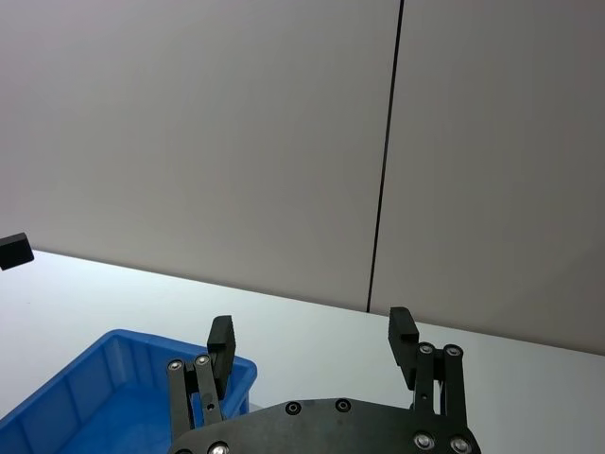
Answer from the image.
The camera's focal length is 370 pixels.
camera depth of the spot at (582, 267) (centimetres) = 45.7
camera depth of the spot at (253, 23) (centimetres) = 47.1
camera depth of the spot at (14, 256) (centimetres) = 22.6
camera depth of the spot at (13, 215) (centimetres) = 71.9
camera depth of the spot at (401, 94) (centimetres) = 45.0
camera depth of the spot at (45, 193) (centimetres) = 67.1
